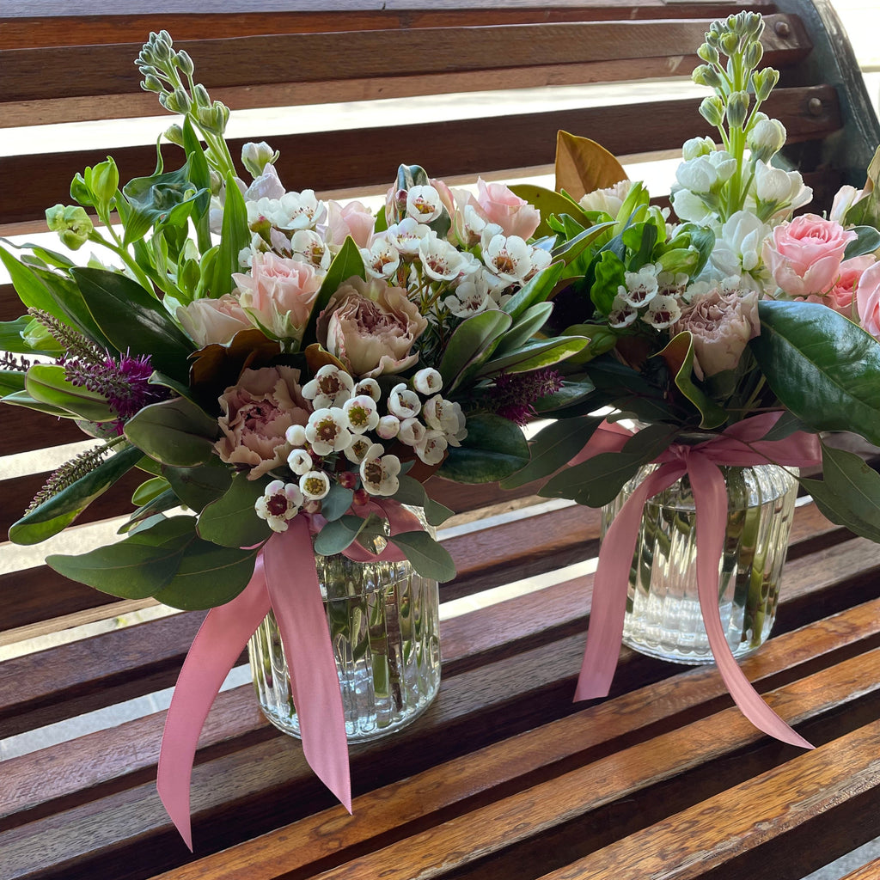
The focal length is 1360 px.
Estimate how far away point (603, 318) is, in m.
0.624
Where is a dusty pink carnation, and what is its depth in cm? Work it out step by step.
Pixel: (260, 418)
Edge pixels: (241, 467), (283, 366)
Size in the image = sqrt((283 - 241)^2 + (467 - 366)^2) = 109 px
True size: about 4.4 cm
Distance from the camera = focal length * true size / size in the image = 1360 * 4.4 / 109 = 54.9 cm
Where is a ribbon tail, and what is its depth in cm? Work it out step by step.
Pixel: (708, 599)
Edge pixels: (690, 456), (759, 729)
Size in the image = sqrt((759 - 690)^2 + (729 - 456)^2) = 282 px
True size: about 13.9 cm
Distance from the camera = focal length * true size / size in the image = 1360 * 13.9 / 282 = 67.0 cm
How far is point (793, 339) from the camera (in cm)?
60.2
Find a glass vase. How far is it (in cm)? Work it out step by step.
Pixel: (363, 648)
Edge pixels: (271, 722), (436, 586)
Size in the image = sqrt((436 - 271)^2 + (722 - 586)^2) = 214 px
True size: about 10.5 cm
Distance from the camera = focal length * true size / size in the image = 1360 * 10.5 / 214 = 66.7 cm
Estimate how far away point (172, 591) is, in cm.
57.8
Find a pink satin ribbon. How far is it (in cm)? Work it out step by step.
Pixel: (301, 651)
Edge pixels: (177, 828), (372, 501)
Size in the image = sqrt((372 - 177)^2 + (828 - 501)^2) = 381 px
True size: about 17.1 cm
Distance from the camera = focal length * true size / size in the image = 1360 * 17.1 / 381 = 61.0 cm
